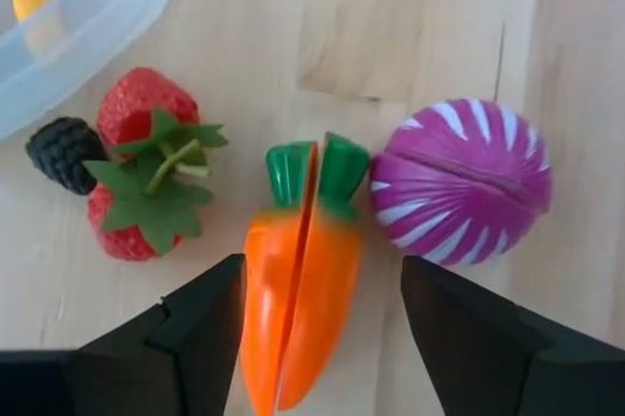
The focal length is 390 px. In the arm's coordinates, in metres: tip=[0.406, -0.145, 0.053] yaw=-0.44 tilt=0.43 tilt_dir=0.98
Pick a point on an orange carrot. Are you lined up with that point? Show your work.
Orange carrot: pixel (298, 283)
Going straight down, the gripper lands at: (323, 271)
Offset right in the picture ≈ -0.007 m
Offset up in the picture ≈ -0.003 m
Picture right, in the arm's axes = (cos(yaw), sin(yaw)) = (cos(-0.44), sin(-0.44)) = (0.905, -0.426)
Picture up, in the arm's axes = (-sin(yaw), cos(yaw)) = (0.426, 0.905)
Move = offset right × picture right + offset up × picture up = -0.007 × (0.905, -0.426) + (-0.003) × (0.426, 0.905) = (-0.008, 0.000) m
Target = tip + move = (0.406, -0.145) + (-0.008, 0.000) = (0.398, -0.145) m
Length of the move = √((-0.008)² + 0.000²) = 0.008 m
Lined up (within 0.02 m)? 0.008 < 0.02, so yes
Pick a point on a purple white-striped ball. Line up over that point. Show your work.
Purple white-striped ball: pixel (460, 180)
Going straight down, the gripper lands at: (323, 271)
Offset right in the picture ≈ 0.038 m
Offset up in the picture ≈ 0.026 m
Picture right, in the arm's axes = (cos(yaw), sin(yaw)) = (cos(-0.44), sin(-0.44)) = (0.905, -0.426)
Picture up, in the arm's axes = (-sin(yaw), cos(yaw)) = (0.426, 0.905)
Move = offset right × picture right + offset up × picture up = 0.038 × (0.905, -0.426) + 0.026 × (0.426, 0.905) = (0.045, 0.007) m
Target = tip + move = (0.406, -0.145) + (0.045, 0.007) = (0.451, -0.138) m
Length of the move = √(0.045² + 0.007²) = 0.046 m
Already lined up (within 0.02 m)? 0.046 ≥ 0.02, so no
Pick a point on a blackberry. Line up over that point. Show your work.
Blackberry: pixel (64, 152)
Going straight down, the gripper lands at: (323, 271)
Offset right in the picture ≈ -0.082 m
Offset up in the picture ≈ 0.038 m
Picture right, in the arm's axes = (cos(yaw), sin(yaw)) = (cos(-0.44), sin(-0.44)) = (0.905, -0.426)
Picture up, in the arm's axes = (-sin(yaw), cos(yaw)) = (0.426, 0.905)
Move = offset right × picture right + offset up × picture up = -0.082 × (0.905, -0.426) + 0.038 × (0.426, 0.905) = (-0.058, 0.069) m
Target = tip + move = (0.406, -0.145) + (-0.058, 0.069) = (0.348, -0.076) m
Length of the move = √((-0.058)² + 0.069²) = 0.090 m
Already lined up (within 0.02 m)? 0.090 ≥ 0.02, so no
